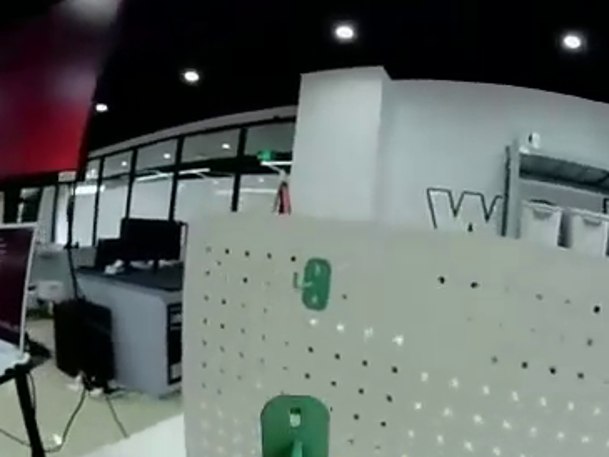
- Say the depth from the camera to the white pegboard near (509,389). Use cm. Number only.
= 21.5
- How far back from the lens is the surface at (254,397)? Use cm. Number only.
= 32.3
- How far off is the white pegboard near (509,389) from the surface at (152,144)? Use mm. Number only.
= 5326
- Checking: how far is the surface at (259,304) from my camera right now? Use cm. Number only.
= 32.7
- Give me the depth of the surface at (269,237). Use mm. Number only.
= 327
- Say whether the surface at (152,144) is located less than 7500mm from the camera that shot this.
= yes
